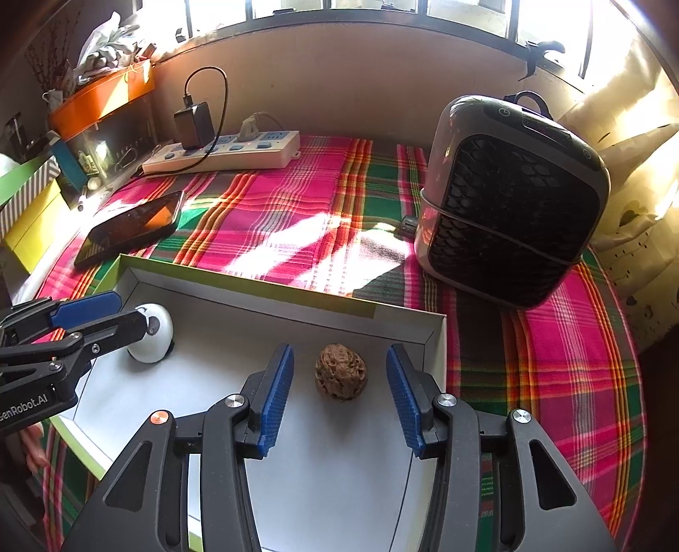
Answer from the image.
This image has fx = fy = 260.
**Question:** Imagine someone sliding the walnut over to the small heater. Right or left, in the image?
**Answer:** right

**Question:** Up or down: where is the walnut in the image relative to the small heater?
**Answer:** down

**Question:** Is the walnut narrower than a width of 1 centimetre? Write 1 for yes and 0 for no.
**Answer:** 0

